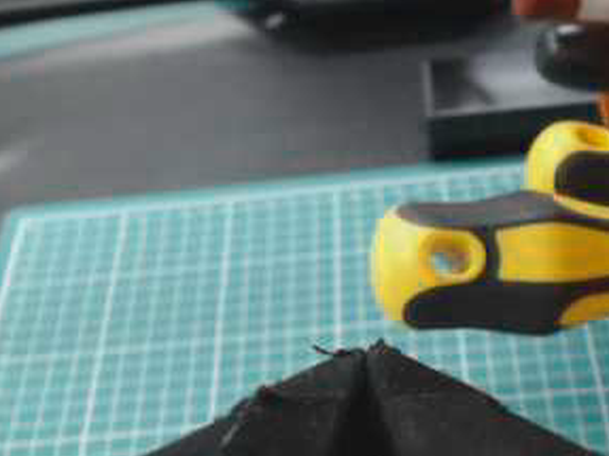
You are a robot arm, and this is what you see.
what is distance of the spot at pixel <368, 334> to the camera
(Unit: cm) Approx. 52.2 cm
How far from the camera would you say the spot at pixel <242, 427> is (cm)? Approx. 12.0 cm
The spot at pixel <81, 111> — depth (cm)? Approx. 67.6 cm
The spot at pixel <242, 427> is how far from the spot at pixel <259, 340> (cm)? Approx. 40.8 cm
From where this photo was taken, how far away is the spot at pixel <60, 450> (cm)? Approx. 49.6 cm
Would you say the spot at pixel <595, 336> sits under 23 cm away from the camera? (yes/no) No
